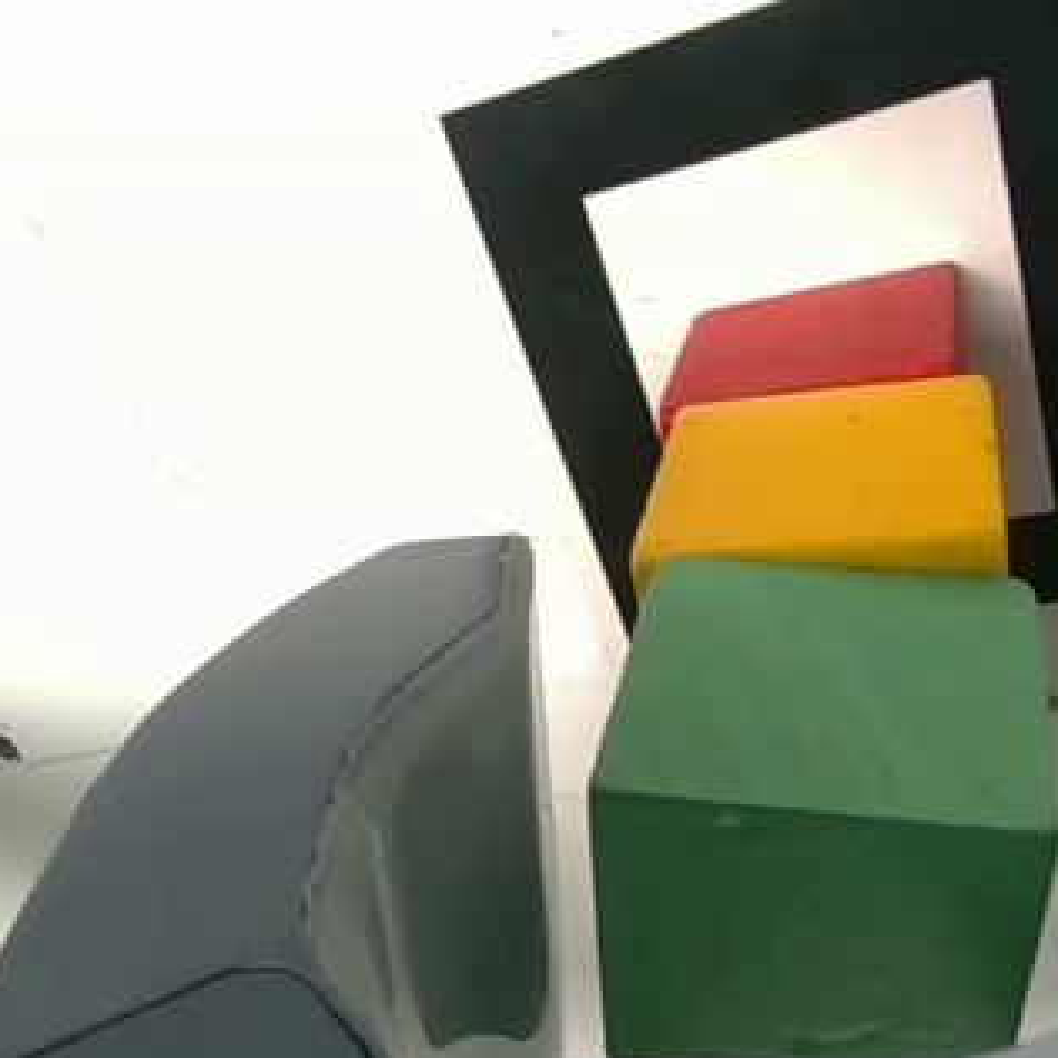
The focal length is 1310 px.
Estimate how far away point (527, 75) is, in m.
0.196
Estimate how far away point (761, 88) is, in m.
0.189
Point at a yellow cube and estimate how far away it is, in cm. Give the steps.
Position in the image: (865, 477)
Edge pixels: (652, 495), (1000, 472)
Apparent span = √((1000 - 652)² + (495 - 472)²) = 349 px
Real span ≈ 3.8 cm
Distance = focal length · real span / apparent span = 1310 · 3.8 / 349 = 14.3 cm
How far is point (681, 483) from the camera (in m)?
0.154
